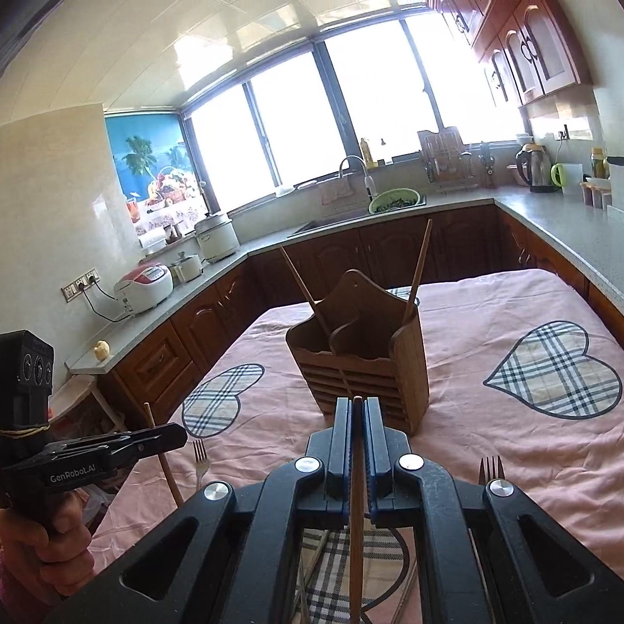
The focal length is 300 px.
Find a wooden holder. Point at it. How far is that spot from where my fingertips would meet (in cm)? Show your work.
Where the fingertips would meet: pixel (355, 410), depth ≈ 12.9 cm
Wooden holder: pixel (389, 363), depth ≈ 29.1 cm
Forward = object depth - fingertip depth = 29.1 - 12.9 = 16.2 cm
Right of the fingertips ≈ 3.4 cm
Down from the fingertips ≈ -0.3 cm
Straight-line distance = √(forward² + right² + down²) = √(16.2² + 3.4² + (-0.3)²) = 16.6 cm
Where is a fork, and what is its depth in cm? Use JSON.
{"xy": [202, 462], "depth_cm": 37.7}
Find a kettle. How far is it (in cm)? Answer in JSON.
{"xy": [533, 161], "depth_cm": 111.0}
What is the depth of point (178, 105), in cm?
171.8
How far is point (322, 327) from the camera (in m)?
0.389
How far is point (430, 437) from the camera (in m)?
0.330
